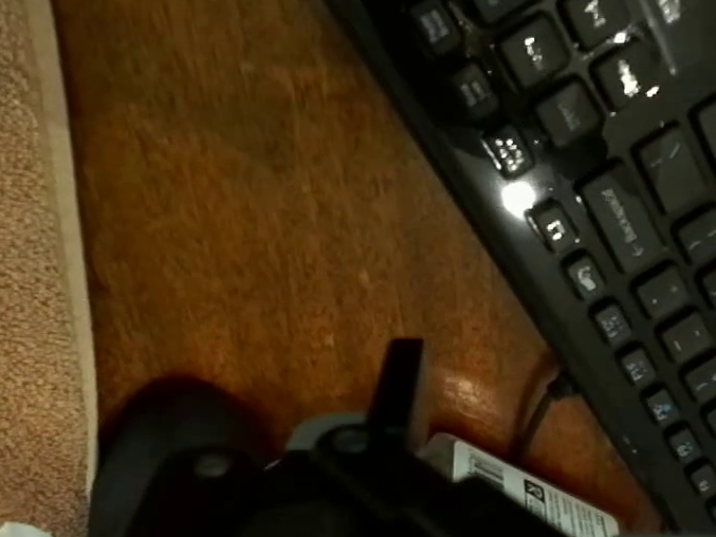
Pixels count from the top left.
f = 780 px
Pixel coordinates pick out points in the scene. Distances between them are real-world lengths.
Find the distance between the spot at pixel (620, 477) and the spot at pixel (234, 86). No need to be exact.
0.19 m
The spot at pixel (705, 402) and the spot at pixel (79, 354): distance? No need to be exact.
0.20 m
Need depth of the spot at pixel (79, 354) from the camera. No need to be exact.
0.25 m
How far from the camera would you say the spot at pixel (582, 514) is? No need to be exact.
0.27 m
How far does the spot at pixel (252, 413) lie from the point of view of this shot? No need to be exact.
0.27 m
Give the depth of the spot at pixel (620, 477) relative to the camera. No need to be exact.
0.28 m
How far into the scene is the spot at pixel (234, 86), counting from the camera? No need to be exact.
0.22 m
Looking at this photo, what's the depth of the spot at pixel (705, 402)? No need to be exact.
0.24 m
